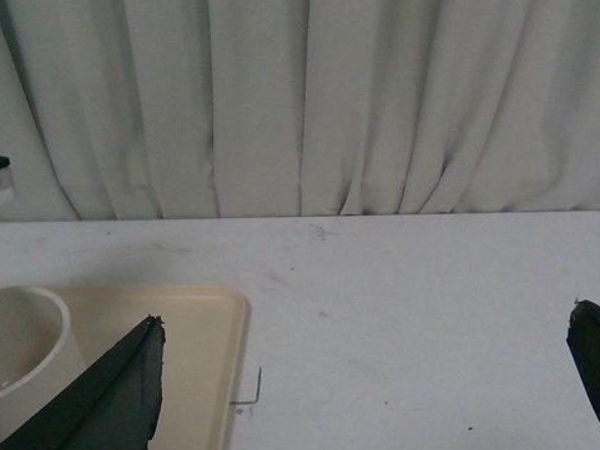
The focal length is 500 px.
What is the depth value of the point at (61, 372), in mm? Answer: About 316 mm.
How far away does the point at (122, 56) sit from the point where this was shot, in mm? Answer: That's 487 mm.
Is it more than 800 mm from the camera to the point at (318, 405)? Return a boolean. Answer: false
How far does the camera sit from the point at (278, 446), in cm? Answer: About 36.6 cm from the camera.
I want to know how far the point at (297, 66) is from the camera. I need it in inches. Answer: It's roughly 19.7 in from the lens.
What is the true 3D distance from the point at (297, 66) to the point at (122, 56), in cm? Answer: Estimated: 17.4 cm.
